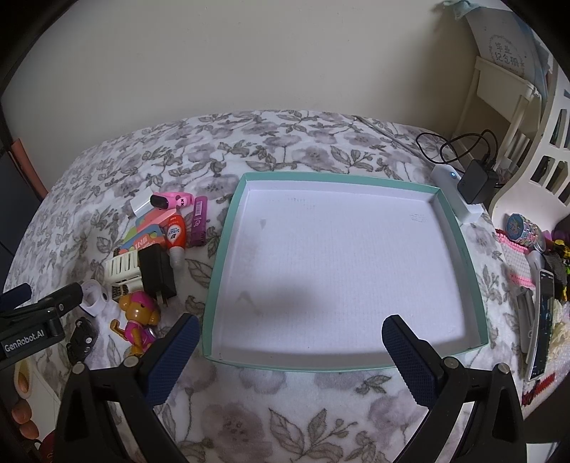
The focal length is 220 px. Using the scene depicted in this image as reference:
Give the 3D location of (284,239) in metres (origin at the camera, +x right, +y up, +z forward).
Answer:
(-0.005, 0.013, 0.257)

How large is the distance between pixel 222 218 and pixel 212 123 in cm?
32.3

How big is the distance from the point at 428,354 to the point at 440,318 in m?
0.180

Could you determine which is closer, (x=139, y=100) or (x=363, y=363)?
(x=363, y=363)

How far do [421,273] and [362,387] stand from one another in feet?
0.482

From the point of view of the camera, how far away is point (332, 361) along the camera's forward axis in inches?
7.25

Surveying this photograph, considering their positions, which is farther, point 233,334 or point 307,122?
point 307,122

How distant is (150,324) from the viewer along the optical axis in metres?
0.195

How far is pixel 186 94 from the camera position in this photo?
0.443 m

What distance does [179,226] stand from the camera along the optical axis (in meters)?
0.255

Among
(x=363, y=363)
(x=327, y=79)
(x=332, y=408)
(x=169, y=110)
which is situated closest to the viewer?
(x=332, y=408)

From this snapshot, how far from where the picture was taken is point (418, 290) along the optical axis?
216 millimetres

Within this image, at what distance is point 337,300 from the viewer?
8.50 inches

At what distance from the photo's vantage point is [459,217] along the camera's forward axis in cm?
27.3

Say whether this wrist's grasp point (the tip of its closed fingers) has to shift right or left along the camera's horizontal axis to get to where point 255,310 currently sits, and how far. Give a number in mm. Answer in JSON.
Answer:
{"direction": "left", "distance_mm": 35}

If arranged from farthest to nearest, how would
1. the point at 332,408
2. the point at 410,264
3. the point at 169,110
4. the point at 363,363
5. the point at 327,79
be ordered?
the point at 169,110
the point at 327,79
the point at 410,264
the point at 363,363
the point at 332,408

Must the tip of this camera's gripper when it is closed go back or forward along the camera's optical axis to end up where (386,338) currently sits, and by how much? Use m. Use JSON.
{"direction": "back", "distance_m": 0.034}

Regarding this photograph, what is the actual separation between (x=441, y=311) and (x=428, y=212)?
15.3 cm

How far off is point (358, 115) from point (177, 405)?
668 mm

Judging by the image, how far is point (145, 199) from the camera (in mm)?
276

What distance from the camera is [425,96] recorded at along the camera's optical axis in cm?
38.6

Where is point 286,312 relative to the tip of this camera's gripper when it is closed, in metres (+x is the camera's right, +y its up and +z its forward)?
(-0.004, -0.024, 0.082)

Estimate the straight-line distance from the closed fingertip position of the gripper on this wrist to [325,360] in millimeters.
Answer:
92

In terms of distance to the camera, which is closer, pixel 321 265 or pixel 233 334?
pixel 233 334

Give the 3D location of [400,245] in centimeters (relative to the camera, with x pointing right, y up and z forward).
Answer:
(13.8, 0.7, 24.8)

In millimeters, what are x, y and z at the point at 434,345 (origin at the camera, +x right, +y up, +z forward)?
(155, -101, 182)

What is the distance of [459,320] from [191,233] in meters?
0.349
